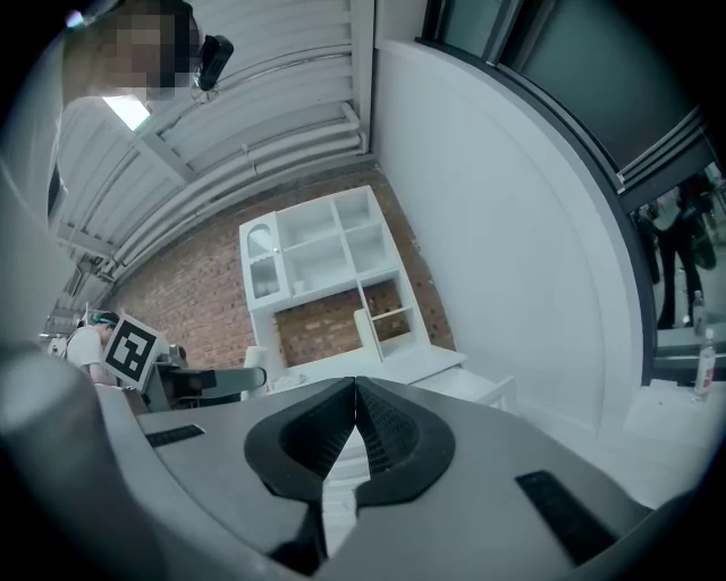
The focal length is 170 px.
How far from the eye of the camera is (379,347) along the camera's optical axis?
0.91 m

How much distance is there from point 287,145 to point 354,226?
34.54 inches

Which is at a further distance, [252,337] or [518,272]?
[252,337]

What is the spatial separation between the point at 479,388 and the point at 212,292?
1.92 m

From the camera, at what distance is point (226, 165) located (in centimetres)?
101.0

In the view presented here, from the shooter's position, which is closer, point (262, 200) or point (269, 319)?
point (269, 319)

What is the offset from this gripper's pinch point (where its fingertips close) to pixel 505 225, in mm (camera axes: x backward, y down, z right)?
(-425, -308, 563)

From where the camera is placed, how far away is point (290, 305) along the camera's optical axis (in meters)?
1.11

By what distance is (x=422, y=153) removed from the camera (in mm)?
840

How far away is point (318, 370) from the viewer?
3.307 feet

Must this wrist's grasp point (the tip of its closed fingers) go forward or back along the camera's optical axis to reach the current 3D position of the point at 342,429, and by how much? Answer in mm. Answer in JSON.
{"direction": "back", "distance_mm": 18}

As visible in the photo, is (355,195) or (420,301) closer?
(355,195)

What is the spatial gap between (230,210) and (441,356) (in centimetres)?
214.7

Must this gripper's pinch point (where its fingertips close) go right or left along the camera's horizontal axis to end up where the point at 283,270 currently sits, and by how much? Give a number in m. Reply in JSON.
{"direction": "left", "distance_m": 0.470}

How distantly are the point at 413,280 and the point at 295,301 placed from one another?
86.3cm

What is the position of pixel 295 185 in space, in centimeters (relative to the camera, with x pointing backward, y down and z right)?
(-144.0, -101.5, -64.9)

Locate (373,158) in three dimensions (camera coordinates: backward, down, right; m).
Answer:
(-1.515, -1.371, 0.113)

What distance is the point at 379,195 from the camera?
142.5cm

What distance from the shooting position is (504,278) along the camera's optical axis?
2.022ft

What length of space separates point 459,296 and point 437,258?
0.31m

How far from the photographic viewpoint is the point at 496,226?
577mm

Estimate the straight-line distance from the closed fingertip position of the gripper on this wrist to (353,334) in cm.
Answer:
113.2

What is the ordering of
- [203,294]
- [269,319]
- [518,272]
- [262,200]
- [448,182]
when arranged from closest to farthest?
[518,272]
[448,182]
[269,319]
[203,294]
[262,200]

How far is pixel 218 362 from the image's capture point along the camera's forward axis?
1139mm

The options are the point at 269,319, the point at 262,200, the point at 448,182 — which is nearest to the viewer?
the point at 448,182

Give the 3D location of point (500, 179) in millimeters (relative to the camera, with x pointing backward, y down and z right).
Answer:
(-468, -412, 513)

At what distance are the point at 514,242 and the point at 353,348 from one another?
3.644ft
